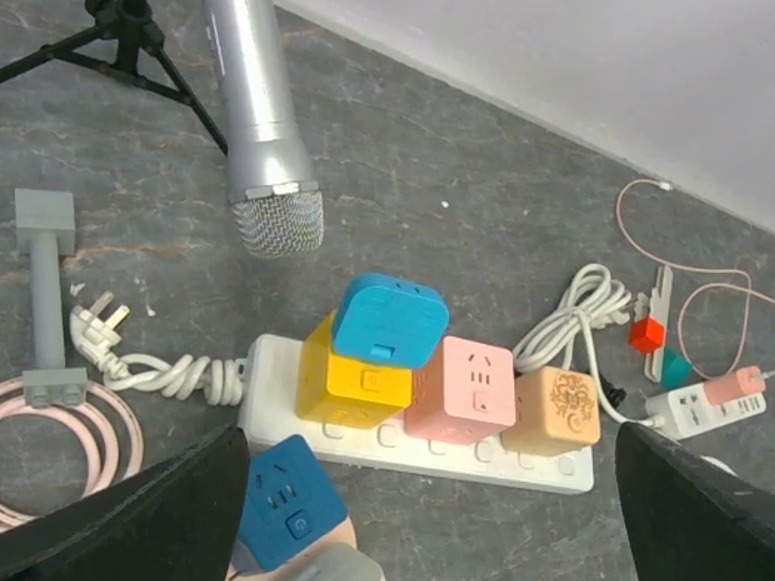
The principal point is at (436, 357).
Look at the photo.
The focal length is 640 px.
where's the white power strip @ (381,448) relative to the fingertips? xyz in centimetres, axes x right, y down, z forward
[-3.8, 4.6, 31.3]
